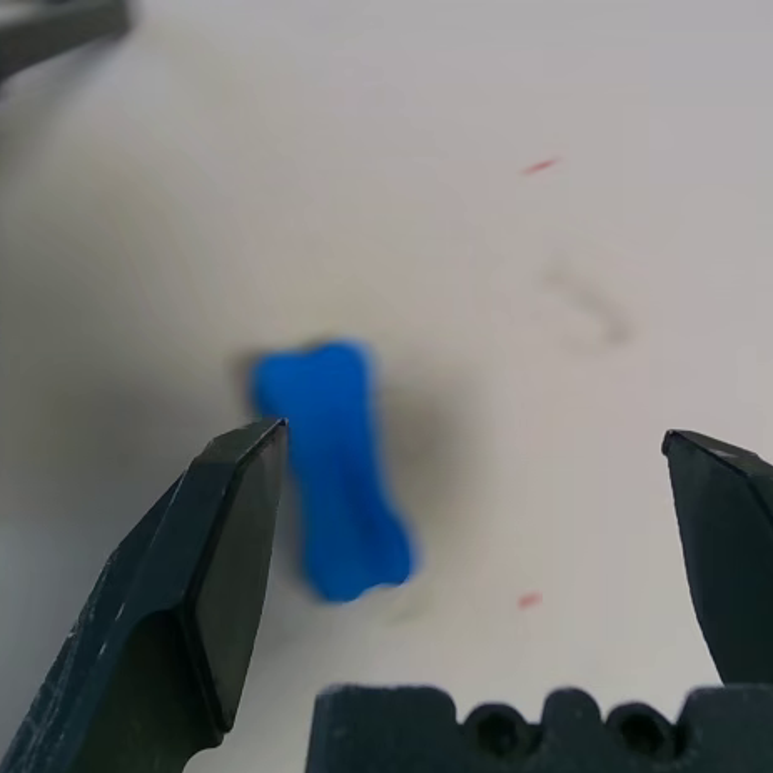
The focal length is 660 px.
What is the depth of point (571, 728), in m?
0.063
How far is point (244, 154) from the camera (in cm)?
19.9
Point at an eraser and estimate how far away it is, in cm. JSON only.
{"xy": [334, 471], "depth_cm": 18.0}
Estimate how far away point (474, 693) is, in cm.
17.5
